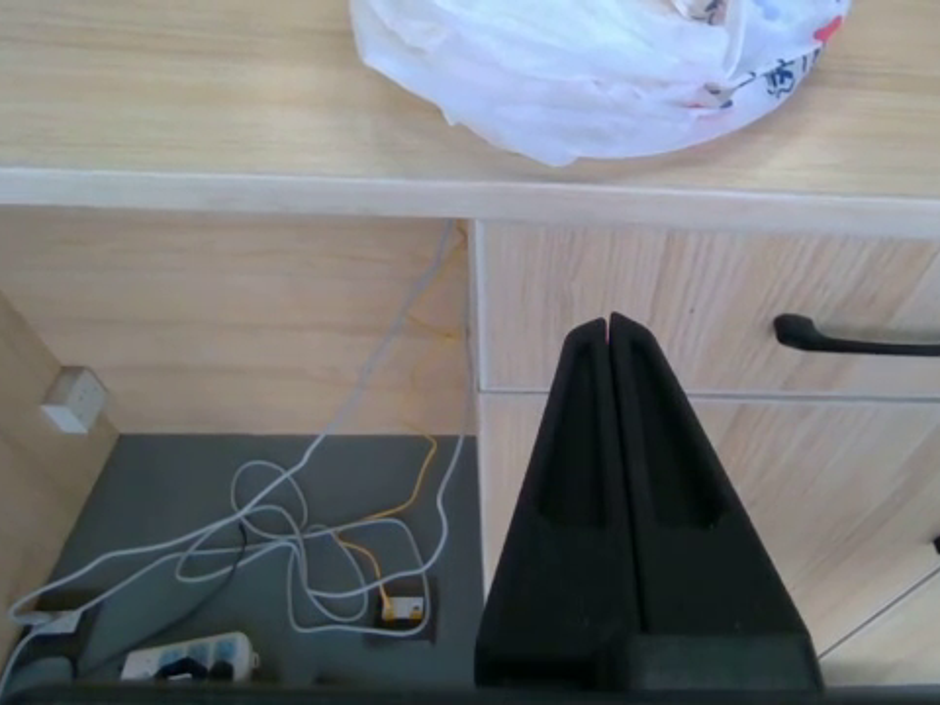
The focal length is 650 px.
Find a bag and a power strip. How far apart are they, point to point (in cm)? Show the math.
Bag: at (608, 79), depth ~ 26.1 cm
Power strip: at (224, 647), depth ~ 98.2 cm
Gap in the image plane ~ 76.2 cm
Depth gap = 98.2 - 26.1 = 72.1 cm
Total distance = sqrt(gap in the image plane**2 + depth gap**2) = sqrt(76.2**2 + 72.1**2) = 104.9 cm
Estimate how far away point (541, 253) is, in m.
0.304
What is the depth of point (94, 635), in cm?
99.9
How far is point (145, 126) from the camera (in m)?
0.264
